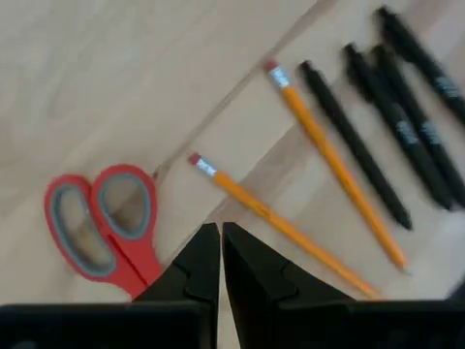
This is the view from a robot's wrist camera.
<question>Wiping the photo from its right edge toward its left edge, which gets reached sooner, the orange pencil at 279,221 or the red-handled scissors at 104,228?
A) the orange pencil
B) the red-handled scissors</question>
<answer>A)</answer>
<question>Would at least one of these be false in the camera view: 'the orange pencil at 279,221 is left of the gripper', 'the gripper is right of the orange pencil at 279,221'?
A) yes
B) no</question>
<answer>A)</answer>
